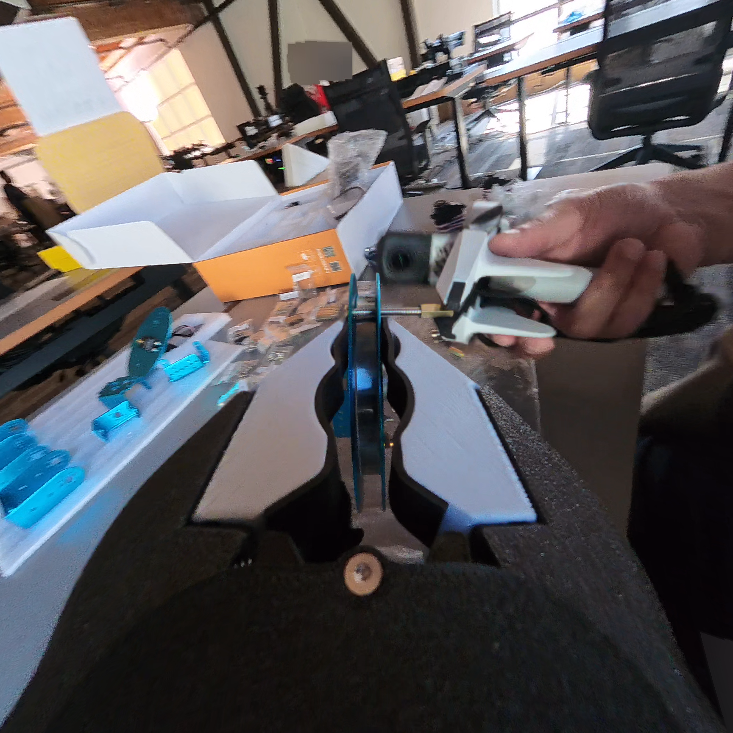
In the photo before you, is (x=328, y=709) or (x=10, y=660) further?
(x=10, y=660)

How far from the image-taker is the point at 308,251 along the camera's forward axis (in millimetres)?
504

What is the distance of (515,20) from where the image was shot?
4.48 metres

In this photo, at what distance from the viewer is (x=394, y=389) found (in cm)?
10.7

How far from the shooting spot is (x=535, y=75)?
4.12 metres

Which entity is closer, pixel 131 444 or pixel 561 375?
pixel 561 375

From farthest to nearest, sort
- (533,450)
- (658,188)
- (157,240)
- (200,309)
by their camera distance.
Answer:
1. (200,309)
2. (157,240)
3. (658,188)
4. (533,450)

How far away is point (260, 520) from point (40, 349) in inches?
54.48

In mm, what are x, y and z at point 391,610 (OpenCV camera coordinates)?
(3, 34, 49)

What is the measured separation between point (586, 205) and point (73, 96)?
1422 millimetres

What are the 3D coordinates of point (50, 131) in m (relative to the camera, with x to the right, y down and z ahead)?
(-0.902, -0.672, 0.950)

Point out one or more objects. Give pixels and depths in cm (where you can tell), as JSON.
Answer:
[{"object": "clear plastic sheet", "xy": [507, 373]}, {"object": "open orange-and-white box", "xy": [269, 250], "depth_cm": 52.3}, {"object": "thin screw", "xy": [399, 310]}, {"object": "blue double-disc assembly", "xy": [364, 408], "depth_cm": 13.0}, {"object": "black office chair", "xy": [666, 56], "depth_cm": 147.3}, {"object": "brass standoff", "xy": [435, 310], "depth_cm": 15.8}]

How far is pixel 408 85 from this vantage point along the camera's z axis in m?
2.45

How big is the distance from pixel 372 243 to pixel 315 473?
56.9 cm

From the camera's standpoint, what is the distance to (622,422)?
242 mm

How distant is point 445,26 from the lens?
15.596ft

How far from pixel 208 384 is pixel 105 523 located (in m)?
0.18

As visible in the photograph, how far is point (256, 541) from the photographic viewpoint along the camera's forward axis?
0.06 metres
